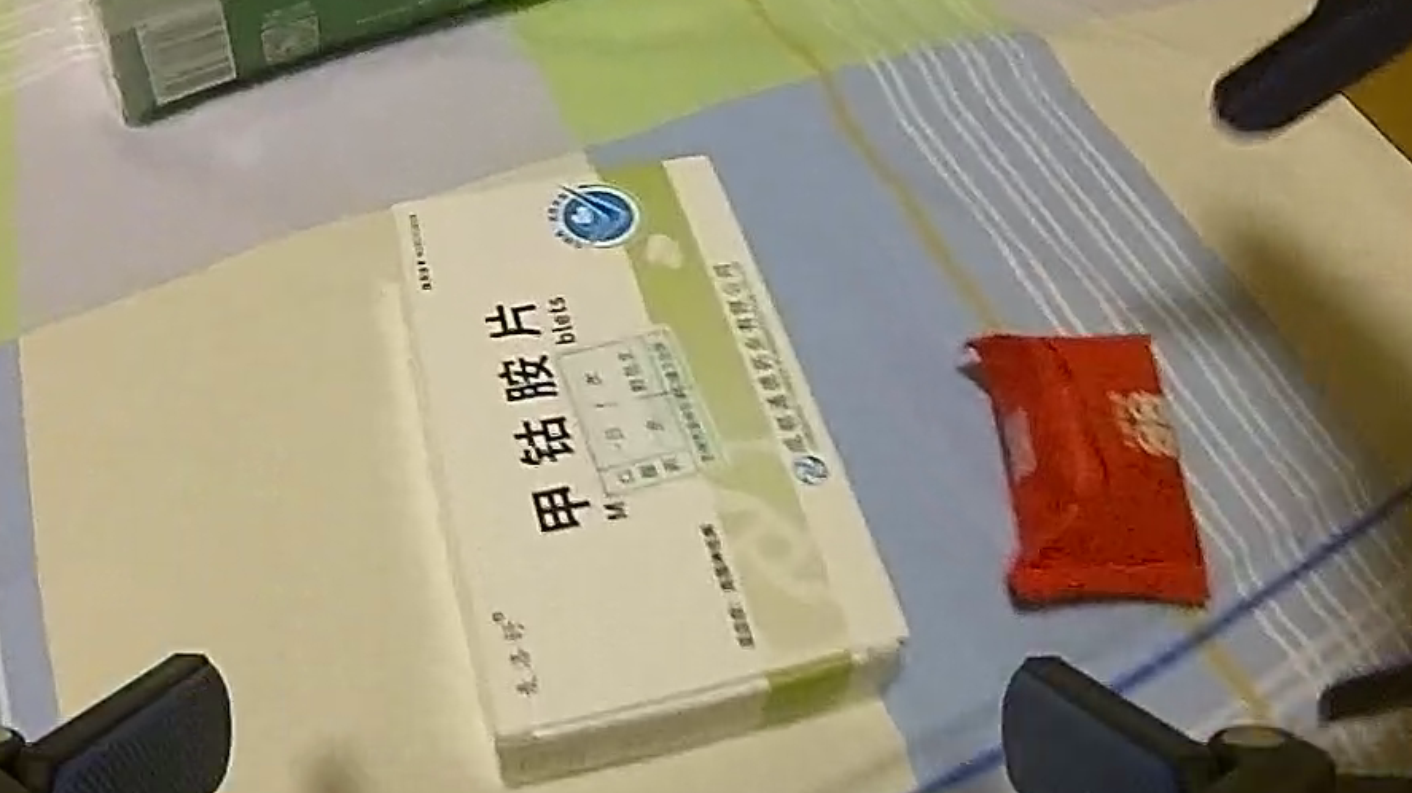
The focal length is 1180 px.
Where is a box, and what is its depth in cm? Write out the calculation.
Pixel: (663, 561)
Endpoints: (440, 500), (818, 416)
Apparent size = sqrt((818 - 440)^2 + (500 - 416)^2) = 387 px
Physical size ≈ 6.7 cm
Distance = focal length * physical size / apparent size = 1180 * 6.7 / 387 = 20.4 cm
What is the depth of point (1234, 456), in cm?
21.5
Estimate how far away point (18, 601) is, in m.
0.175
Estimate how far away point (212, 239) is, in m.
0.223
